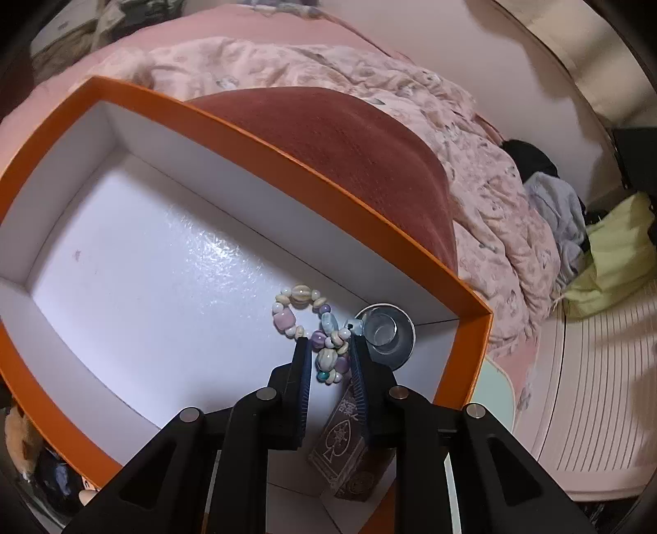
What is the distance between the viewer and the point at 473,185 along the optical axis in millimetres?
534

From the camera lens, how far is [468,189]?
20.16 inches

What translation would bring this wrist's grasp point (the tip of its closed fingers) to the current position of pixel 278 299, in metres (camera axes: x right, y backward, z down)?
(-0.028, -0.003, -0.026)

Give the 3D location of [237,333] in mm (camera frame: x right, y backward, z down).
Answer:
(-46, -122, 28)

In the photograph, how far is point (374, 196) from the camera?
180 mm

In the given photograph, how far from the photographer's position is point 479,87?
69.4cm

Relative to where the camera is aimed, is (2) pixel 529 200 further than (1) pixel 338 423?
Yes

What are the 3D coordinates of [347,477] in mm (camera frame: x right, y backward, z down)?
(8, -84, 85)

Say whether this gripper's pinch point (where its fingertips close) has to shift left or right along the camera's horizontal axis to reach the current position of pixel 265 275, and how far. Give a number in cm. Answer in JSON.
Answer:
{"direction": "left", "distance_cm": 3.5}

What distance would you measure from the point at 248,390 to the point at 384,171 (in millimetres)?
178

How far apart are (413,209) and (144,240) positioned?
0.20 m

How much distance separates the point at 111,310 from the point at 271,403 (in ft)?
0.34

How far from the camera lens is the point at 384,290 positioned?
123mm

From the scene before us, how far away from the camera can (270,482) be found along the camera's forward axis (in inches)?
4.21

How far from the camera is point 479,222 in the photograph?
1.667 ft

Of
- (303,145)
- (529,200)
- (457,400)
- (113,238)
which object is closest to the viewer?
(457,400)

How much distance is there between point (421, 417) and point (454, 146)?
2.310 feet

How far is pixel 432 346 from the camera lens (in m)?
0.12

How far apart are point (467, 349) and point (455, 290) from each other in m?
0.03

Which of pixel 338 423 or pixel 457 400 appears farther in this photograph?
pixel 338 423

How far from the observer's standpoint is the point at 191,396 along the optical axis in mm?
105

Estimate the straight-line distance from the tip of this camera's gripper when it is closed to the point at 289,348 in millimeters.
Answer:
22

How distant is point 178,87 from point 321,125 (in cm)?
29.2

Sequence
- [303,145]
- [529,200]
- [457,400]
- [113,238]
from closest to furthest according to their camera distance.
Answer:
[457,400] → [113,238] → [303,145] → [529,200]

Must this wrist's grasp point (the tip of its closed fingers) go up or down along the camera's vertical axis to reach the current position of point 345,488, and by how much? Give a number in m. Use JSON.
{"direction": "down", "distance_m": 0.053}

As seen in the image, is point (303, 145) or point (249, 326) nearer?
point (249, 326)

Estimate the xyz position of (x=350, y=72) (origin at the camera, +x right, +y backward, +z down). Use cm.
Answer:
(5.9, -50.6, -55.1)
